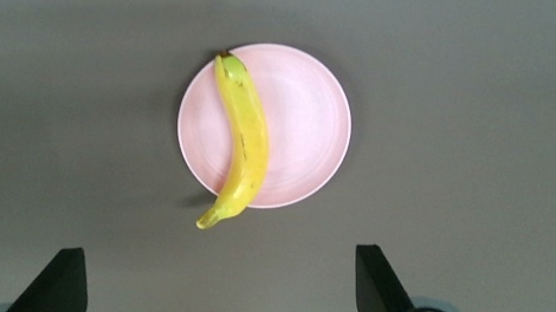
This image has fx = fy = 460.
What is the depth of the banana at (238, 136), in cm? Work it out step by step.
True span: about 16.8 cm
Endpoints: (229, 216), (246, 68)
Apparent span = sqrt((246 - 229)^2 + (216 - 68)^2) = 149 px
Depth = focal length * true span / apparent span = 460 * 16.8 / 149 = 51.9 cm
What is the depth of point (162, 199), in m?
0.564
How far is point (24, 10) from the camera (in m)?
0.504
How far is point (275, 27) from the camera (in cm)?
51.5
